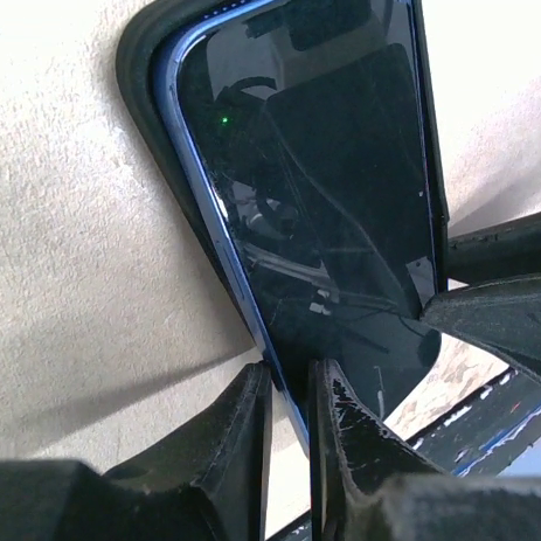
From the tips of the fingers, how far is it to the phone located at (286, 82), in cm? Tell me briefly.
Distance from the claw tips to the phone located at (286, 82) is estimated at 7.9 cm.
